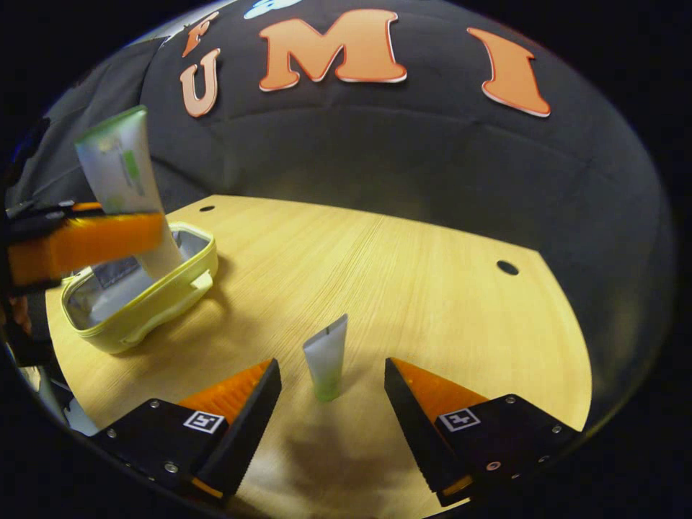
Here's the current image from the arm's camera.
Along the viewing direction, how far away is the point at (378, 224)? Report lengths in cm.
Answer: The point at (378, 224) sits about 56.6 cm away.
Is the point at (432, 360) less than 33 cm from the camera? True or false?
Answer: true
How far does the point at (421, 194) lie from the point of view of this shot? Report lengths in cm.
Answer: Roughly 54.5 cm.
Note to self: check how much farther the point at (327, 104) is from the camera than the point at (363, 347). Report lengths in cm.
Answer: Estimated 18.8 cm.
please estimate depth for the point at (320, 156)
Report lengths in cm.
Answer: Close to 56.0 cm.
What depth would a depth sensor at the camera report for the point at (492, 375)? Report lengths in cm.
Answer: The depth is 21.5 cm.
